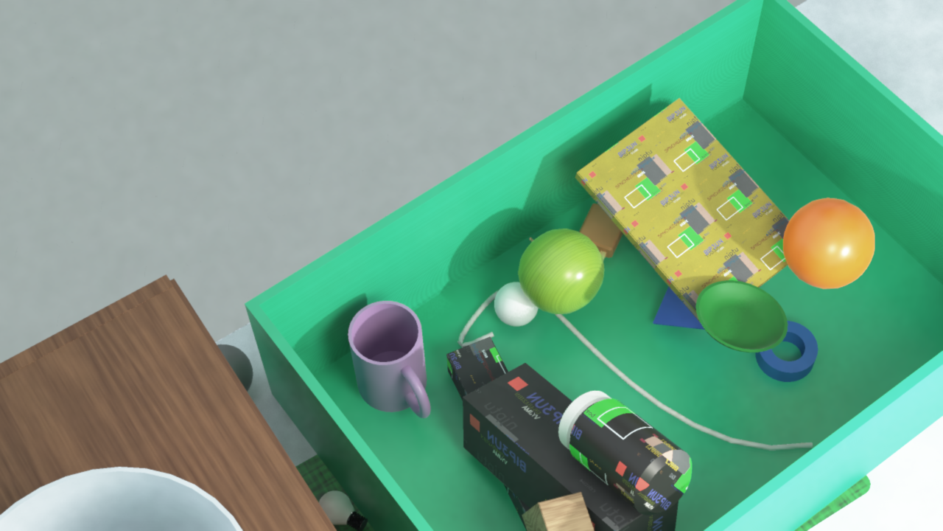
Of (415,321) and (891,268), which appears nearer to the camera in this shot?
(415,321)

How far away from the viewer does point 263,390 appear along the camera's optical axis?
4.619 feet

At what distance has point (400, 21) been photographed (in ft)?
9.138

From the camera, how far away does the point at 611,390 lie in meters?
1.396

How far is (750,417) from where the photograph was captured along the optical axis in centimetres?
137.8

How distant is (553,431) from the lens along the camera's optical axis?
1.277m

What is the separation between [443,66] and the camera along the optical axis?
2726 millimetres

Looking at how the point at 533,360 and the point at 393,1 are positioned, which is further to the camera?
the point at 393,1

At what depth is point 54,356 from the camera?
113.4cm

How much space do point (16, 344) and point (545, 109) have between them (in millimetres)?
1004

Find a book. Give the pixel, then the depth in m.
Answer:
[687, 206], 1.361 m

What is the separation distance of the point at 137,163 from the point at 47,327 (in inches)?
13.85

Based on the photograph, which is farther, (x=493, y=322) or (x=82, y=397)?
(x=493, y=322)

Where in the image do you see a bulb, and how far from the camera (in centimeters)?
(342,510), 131.3 centimeters

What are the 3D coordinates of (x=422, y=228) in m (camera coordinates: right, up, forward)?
(-0.045, 0.034, 1.342)

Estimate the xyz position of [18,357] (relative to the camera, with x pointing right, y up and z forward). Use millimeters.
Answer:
(-348, -71, 1134)

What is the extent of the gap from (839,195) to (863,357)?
188 millimetres

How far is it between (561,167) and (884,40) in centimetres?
44.0

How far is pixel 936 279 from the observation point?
1.452 metres
